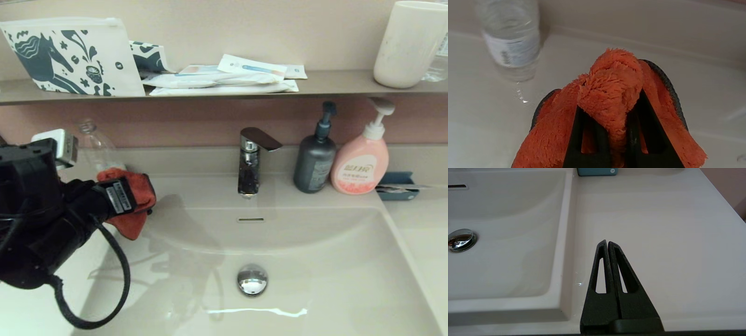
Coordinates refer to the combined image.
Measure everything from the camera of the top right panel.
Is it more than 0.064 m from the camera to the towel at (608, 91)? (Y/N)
Y.
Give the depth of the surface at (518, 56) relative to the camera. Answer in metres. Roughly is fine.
Roughly 0.30 m.
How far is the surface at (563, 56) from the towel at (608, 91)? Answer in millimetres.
Roughly 238 mm.
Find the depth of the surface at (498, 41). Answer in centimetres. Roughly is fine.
Roughly 27 cm.
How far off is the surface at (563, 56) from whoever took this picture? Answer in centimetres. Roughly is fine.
Roughly 32 cm.
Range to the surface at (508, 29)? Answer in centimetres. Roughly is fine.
Roughly 26 cm.
